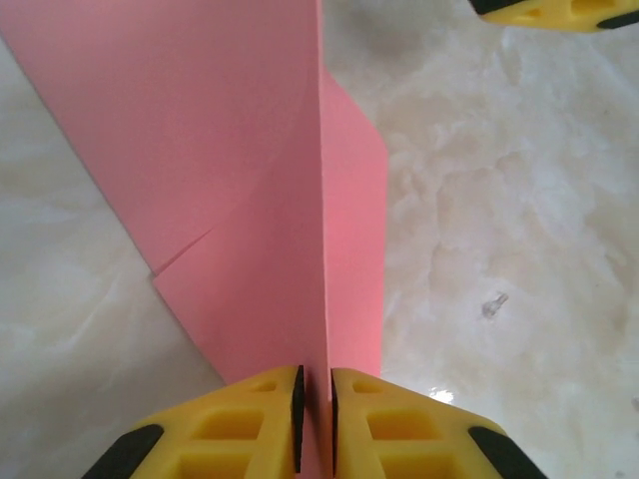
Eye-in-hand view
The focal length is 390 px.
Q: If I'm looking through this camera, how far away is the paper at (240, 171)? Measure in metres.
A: ~0.129 m
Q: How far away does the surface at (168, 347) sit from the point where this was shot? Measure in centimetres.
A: ~10.7 cm
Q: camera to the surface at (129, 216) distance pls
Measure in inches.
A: ~4.5 in
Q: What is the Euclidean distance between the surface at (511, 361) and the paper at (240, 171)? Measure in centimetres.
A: ~11.6 cm
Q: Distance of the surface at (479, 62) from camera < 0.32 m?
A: Yes
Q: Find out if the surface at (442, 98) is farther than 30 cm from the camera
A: No
